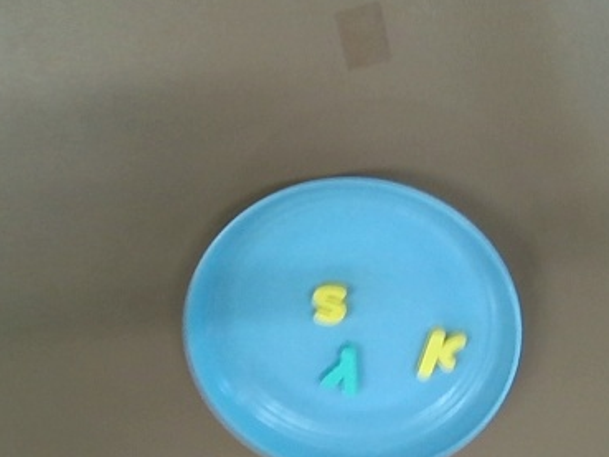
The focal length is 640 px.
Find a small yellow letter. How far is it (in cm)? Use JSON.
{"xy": [329, 297], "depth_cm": 38.4}
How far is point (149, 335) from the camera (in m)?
0.419
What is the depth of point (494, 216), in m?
0.363
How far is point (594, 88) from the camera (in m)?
0.331
